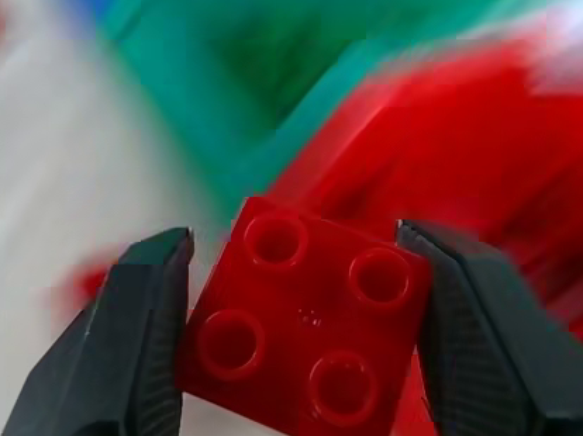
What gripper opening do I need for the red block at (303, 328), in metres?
Around 0.032 metres across.
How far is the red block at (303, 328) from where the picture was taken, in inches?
That's 3.1 inches.
